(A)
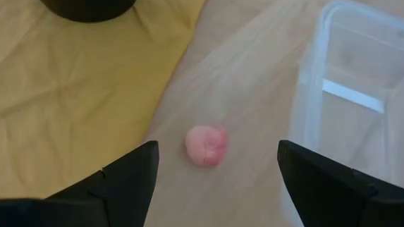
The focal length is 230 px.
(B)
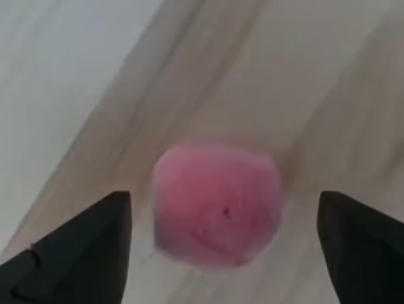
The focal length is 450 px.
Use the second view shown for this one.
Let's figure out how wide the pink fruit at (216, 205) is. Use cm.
3.1

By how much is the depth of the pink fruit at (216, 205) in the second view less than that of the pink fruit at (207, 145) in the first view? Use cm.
5.0

